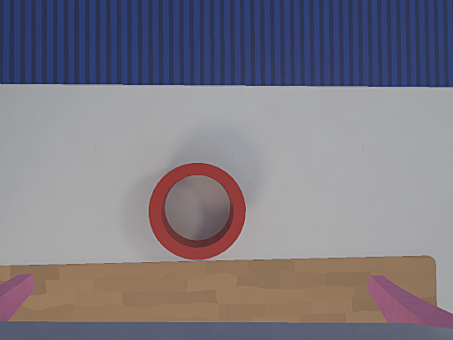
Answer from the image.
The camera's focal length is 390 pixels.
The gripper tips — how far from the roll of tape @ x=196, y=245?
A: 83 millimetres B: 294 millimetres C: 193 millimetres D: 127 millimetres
B

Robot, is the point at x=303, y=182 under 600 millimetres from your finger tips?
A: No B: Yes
B

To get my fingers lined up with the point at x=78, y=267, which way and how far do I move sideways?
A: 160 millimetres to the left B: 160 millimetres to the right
A

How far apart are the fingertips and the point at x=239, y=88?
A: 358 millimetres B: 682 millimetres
A

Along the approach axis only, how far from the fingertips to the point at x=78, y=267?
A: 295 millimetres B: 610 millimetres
A

